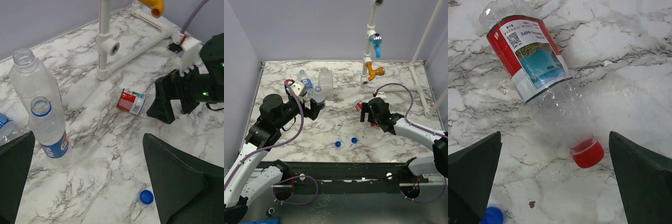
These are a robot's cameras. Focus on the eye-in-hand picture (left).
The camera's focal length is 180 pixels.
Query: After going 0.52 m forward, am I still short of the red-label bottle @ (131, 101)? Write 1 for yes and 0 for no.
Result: 0
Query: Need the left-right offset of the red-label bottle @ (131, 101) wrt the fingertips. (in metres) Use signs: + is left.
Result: -0.100
